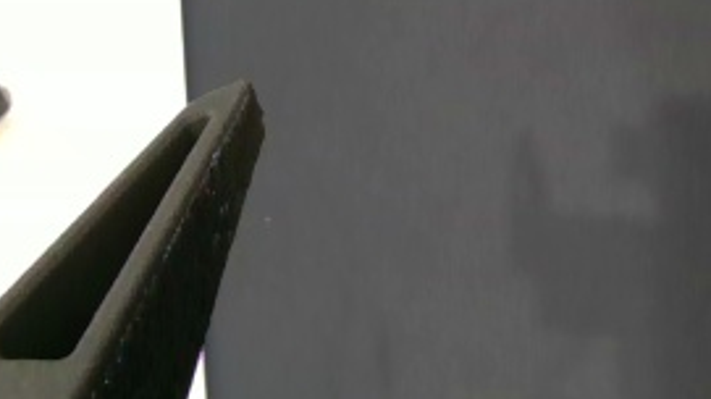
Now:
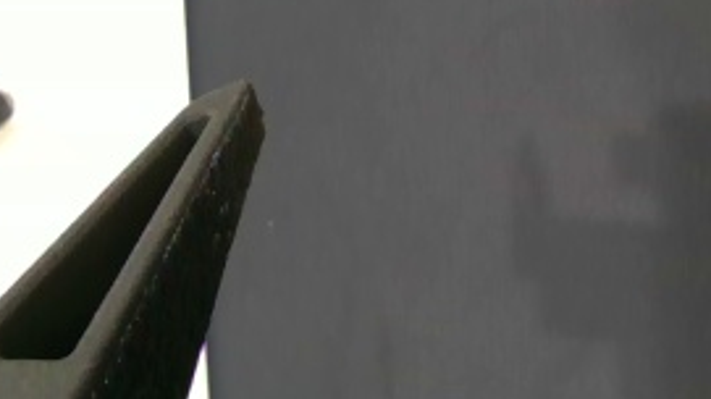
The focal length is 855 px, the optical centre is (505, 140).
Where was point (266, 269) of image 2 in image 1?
[263, 264]
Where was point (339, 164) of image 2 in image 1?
[337, 159]
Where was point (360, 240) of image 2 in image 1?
[358, 235]
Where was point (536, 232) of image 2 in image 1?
[535, 228]
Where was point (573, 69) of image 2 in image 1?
[572, 64]
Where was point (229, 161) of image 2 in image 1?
on the gripper
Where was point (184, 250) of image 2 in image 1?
on the gripper
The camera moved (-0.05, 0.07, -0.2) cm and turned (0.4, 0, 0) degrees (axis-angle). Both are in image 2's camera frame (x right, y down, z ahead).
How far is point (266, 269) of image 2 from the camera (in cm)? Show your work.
Same point in image 1: (263, 264)
Lens distortion: small
With the camera's turn undone = (263, 264) rotated by (-0.4, 0, 0) degrees = (263, 270)
Shift in x = 263 - 266 = -3 px, too small to triangulate
Depth by eye: about 39.4 cm
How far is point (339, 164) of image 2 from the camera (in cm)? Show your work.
Same point in image 1: (337, 159)
Lens distortion: small
With the camera's turn undone = (337, 159) rotated by (-0.4, 0, 0) degrees = (337, 165)
Shift in x = 337 - 339 = -2 px, too small to triangulate
Depth by eye: about 38.2 cm
